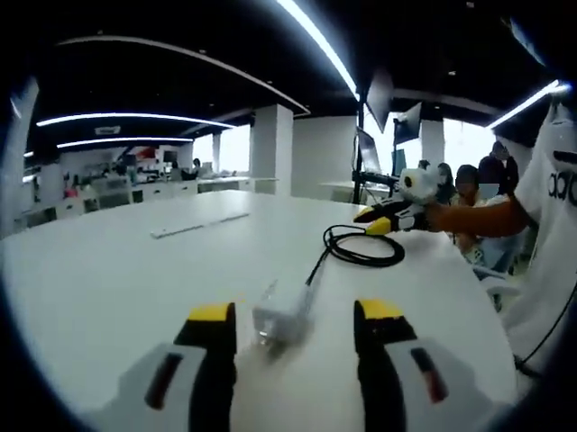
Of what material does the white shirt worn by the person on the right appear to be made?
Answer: Fabric
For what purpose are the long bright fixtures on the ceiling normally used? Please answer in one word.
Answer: Lighting
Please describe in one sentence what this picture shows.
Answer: A wide-angle view from a gripper with yellow-tipped fingers shows a white table bearing a small white object and a coiled black cable, with another gripper to the right and people in an office behind.
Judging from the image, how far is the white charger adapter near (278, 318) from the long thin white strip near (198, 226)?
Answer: 37.8 cm.
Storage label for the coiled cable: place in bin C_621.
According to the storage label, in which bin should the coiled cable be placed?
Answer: Bin C_621
